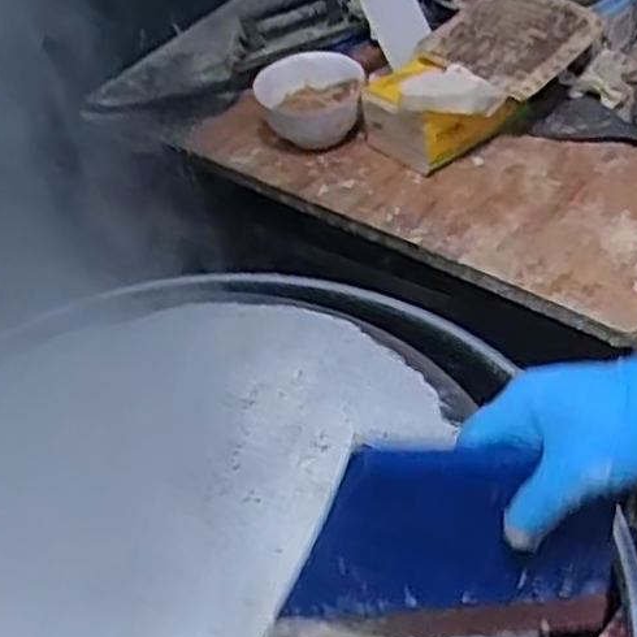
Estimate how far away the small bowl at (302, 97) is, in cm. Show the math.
Endpoints: (252, 90), (362, 90)
Physical size ≈ 12.0 cm
Size in pixels = 362 - 252 = 110 px
Focal length ≈ 850 px
Distance = focal length * physical size / size in pixels = 850 * 12.0 / 110 = 92.7 cm
